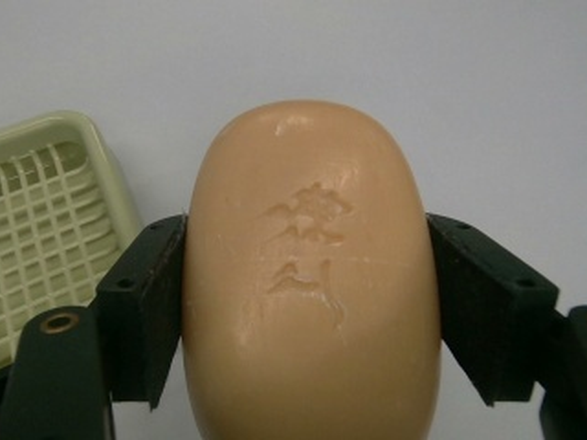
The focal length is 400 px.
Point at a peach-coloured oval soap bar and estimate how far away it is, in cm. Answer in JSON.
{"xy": [312, 330], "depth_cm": 7.1}
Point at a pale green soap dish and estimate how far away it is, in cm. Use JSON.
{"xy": [22, 224], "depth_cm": 17.9}
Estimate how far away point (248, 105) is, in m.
0.23
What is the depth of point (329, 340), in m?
0.07
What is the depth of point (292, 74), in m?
0.25
